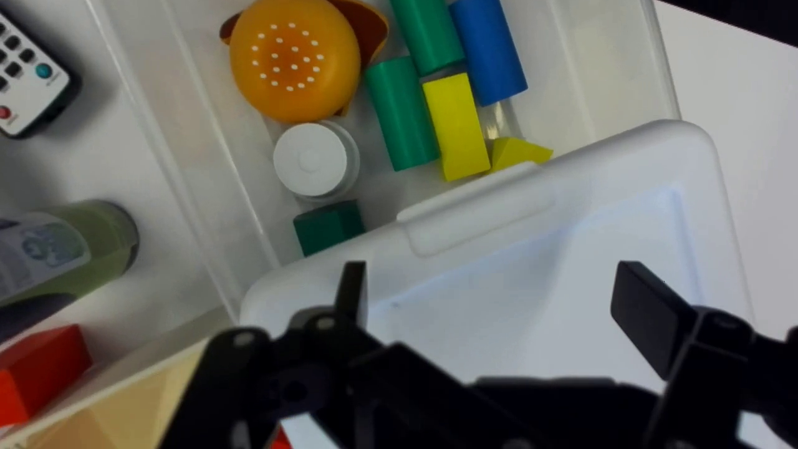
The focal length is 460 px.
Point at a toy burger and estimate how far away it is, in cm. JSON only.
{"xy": [295, 62], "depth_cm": 22.7}
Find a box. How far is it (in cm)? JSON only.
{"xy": [598, 81], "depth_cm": 28.6}
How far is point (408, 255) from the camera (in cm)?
16.5
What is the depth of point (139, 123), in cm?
25.9
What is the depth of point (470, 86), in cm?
26.2
